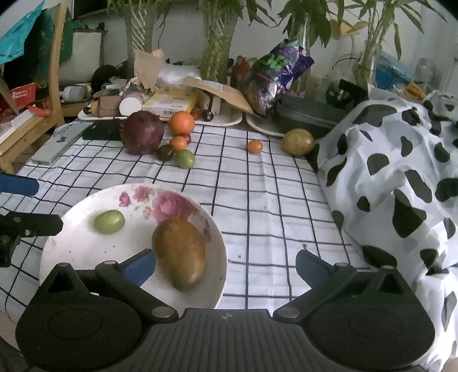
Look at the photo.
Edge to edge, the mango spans 2 inches.
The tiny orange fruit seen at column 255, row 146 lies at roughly 15 inches from the camera.
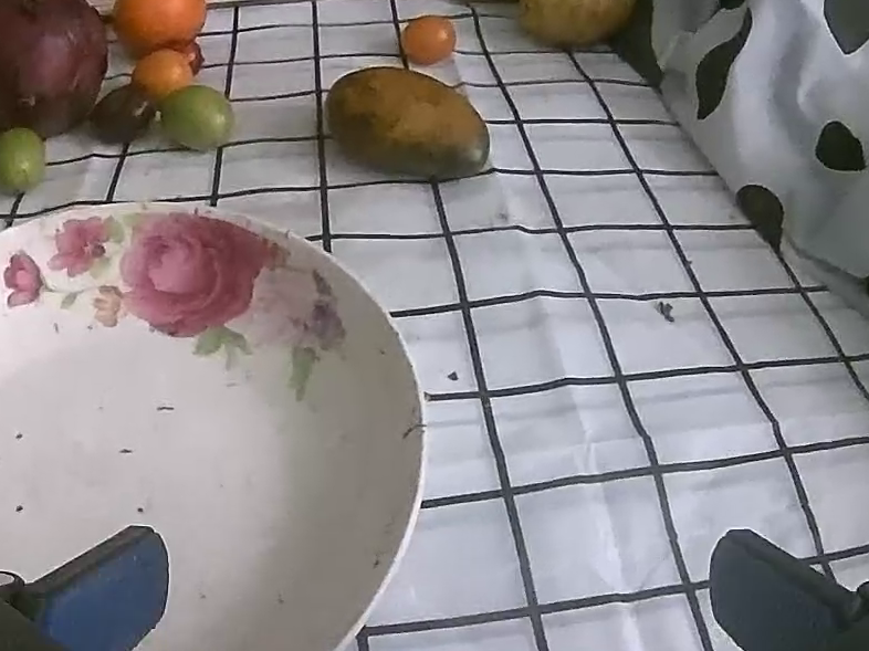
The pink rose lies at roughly 11 inches from the camera.
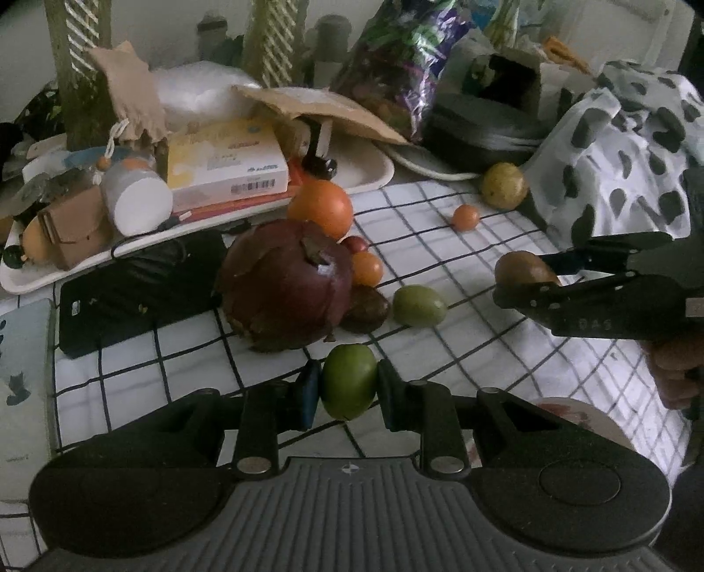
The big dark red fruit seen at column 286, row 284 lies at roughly 6 inches from the camera.
